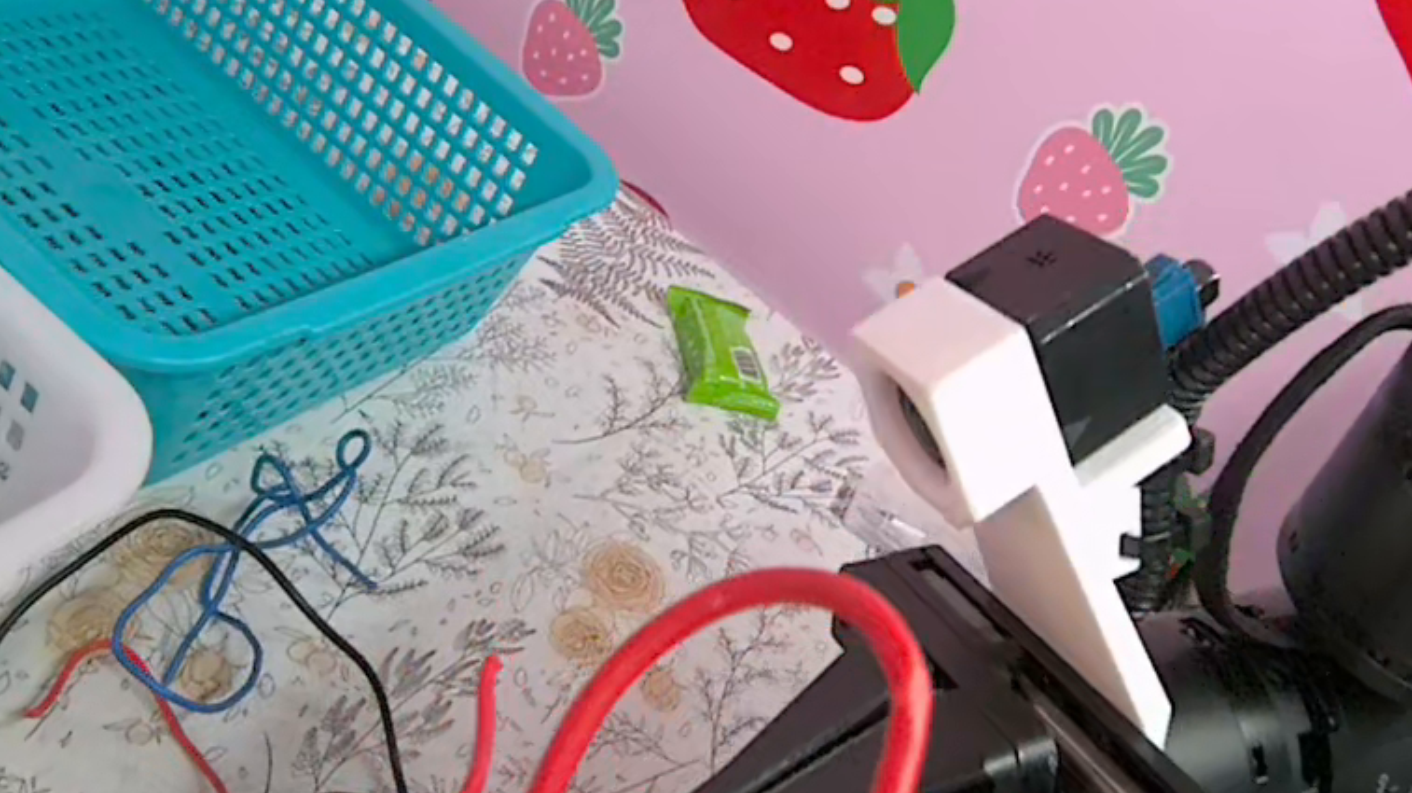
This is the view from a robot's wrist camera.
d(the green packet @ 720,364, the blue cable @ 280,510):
23.8 cm
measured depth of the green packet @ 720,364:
66.8 cm
